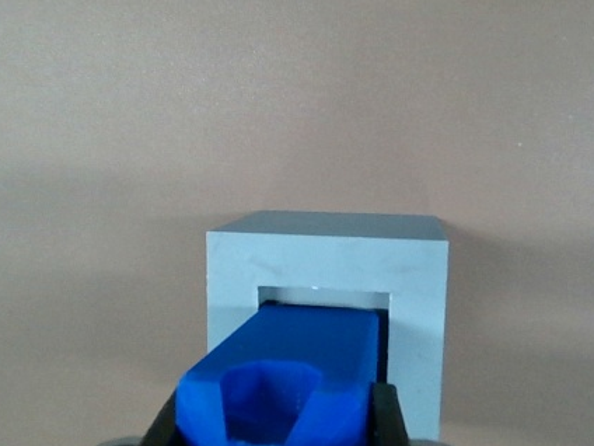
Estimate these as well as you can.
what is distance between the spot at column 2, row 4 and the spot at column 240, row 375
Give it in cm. 26 centimetres.
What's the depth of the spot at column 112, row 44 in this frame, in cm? 28 centimetres.
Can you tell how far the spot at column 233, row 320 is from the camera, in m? 0.21 metres.
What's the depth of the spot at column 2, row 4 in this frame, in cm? 29 centimetres.
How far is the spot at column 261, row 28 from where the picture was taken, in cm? 27 centimetres.
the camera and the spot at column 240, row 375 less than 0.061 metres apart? No.
